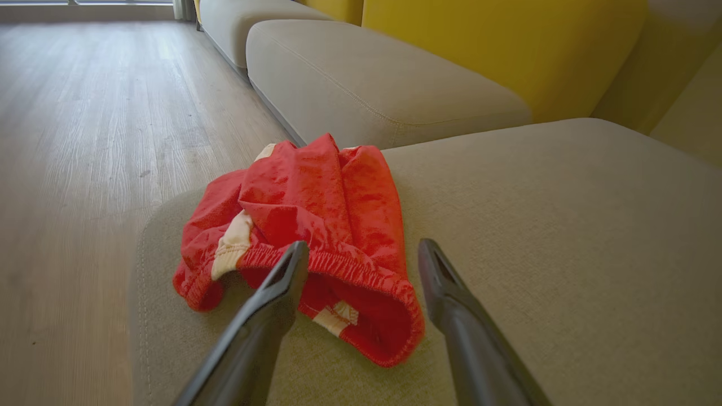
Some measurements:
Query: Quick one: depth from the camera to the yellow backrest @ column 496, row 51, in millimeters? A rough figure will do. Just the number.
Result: 876
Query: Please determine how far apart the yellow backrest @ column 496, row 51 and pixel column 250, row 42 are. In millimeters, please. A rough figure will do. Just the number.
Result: 978
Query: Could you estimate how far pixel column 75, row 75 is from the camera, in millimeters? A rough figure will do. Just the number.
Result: 1370
